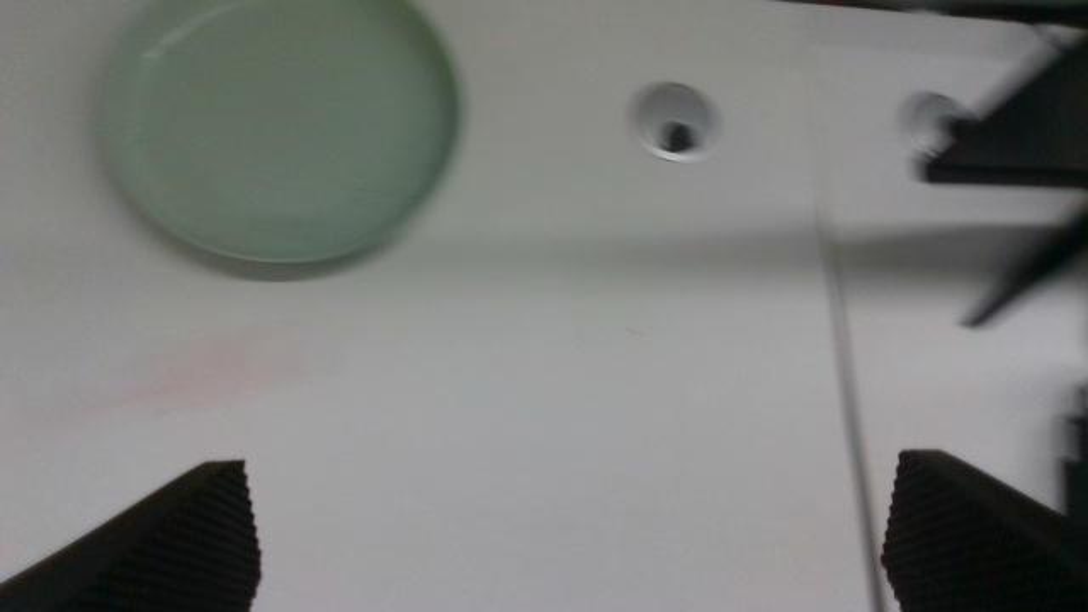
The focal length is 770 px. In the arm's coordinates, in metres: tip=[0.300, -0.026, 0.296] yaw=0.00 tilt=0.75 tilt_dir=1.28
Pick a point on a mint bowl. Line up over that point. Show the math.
Mint bowl: at (279, 126)
Where the gripper would land: (412, 574)
Offset right in the image ≈ -0.087 m
Offset up in the image ≈ 0.234 m
Image right, in the arm's axes = (cos(yaw), sin(yaw)) = (cos(0.00), sin(0.00)) = (1.000, 0.000)
Image up, in the arm's axes = (-sin(yaw), cos(yaw)) = (0.000, 1.000)
Move = offset right × image right + offset up × image up = -0.087 × (1.000, 0.000) + 0.234 × (0.000, 1.000) = (-0.087, 0.234) m
Goal = tip + move = (0.300, -0.026) + (-0.087, 0.234) = (0.213, 0.208) m
Distance to move = √((-0.087)² + 0.234²) = 0.250 m
Lined up before the move (within 0.02 m)? 0.250 ≥ 0.02, so no
